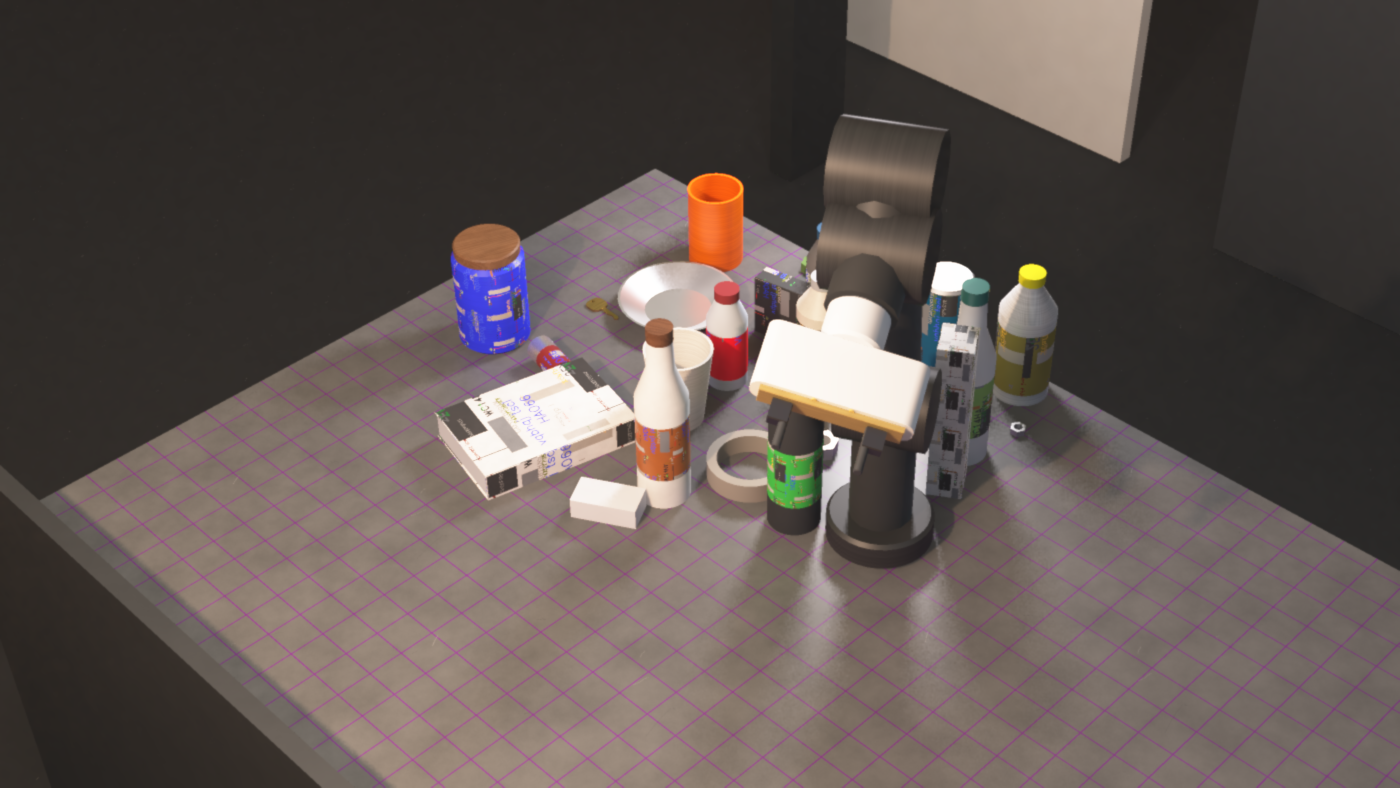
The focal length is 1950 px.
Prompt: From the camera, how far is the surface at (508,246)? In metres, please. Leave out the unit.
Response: 2.32

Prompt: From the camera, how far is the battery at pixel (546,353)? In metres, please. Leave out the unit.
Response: 2.34

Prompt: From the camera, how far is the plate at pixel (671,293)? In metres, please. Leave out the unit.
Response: 2.48

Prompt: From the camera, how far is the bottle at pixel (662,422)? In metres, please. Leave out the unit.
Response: 2.09

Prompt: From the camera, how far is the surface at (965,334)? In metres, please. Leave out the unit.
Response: 2.07

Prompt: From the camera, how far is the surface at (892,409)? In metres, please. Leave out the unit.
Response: 1.68

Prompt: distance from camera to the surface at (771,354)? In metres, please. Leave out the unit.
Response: 1.70

